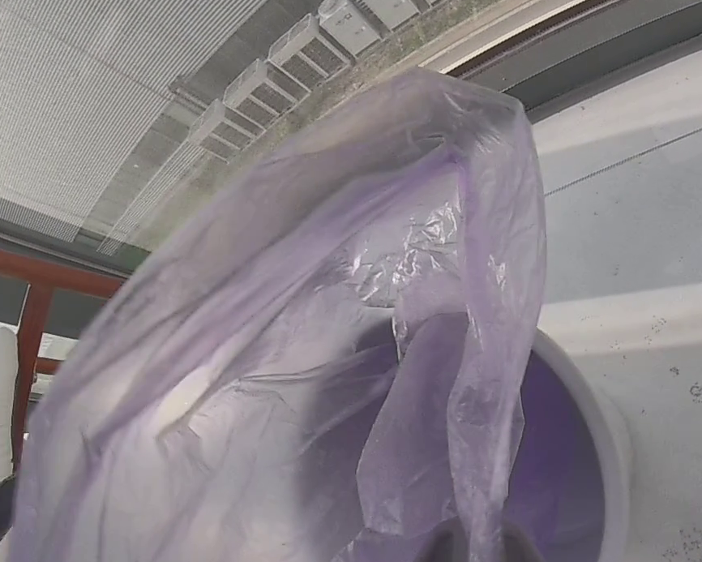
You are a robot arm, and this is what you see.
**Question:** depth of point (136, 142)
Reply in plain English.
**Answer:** From the viewpoint of this photo, point (136, 142) is 0.644 metres away.

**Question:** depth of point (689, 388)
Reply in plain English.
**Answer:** From the viewpoint of this photo, point (689, 388) is 0.295 metres away.

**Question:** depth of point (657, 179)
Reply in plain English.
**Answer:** From the viewpoint of this photo, point (657, 179) is 0.368 metres away.

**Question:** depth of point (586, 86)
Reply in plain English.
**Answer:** From the viewpoint of this photo, point (586, 86) is 0.459 metres away.

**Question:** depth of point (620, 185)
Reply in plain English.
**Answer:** From the viewpoint of this photo, point (620, 185) is 0.397 metres away.

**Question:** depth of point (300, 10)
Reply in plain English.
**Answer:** From the viewpoint of this photo, point (300, 10) is 0.481 metres away.

